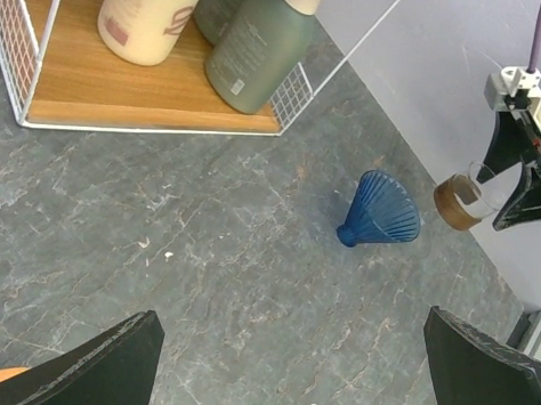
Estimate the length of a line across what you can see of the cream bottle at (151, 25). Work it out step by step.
Physical size ≈ 8.8 cm
Edges: (97, 25), (184, 25)
Size in the image = 184 − 97 = 87 px
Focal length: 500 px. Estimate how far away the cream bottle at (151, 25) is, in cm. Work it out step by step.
Distance = focal length × physical size / size in the image = 500 × 8.8 / 87 = 50.6 cm
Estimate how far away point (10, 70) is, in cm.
43.6
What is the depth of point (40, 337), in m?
0.368
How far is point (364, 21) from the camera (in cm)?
82.4
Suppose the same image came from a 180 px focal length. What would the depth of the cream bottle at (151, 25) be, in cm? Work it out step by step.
Distance = focal length × physical size / size in the image = 180 × 8.8 / 87 = 18.2 cm
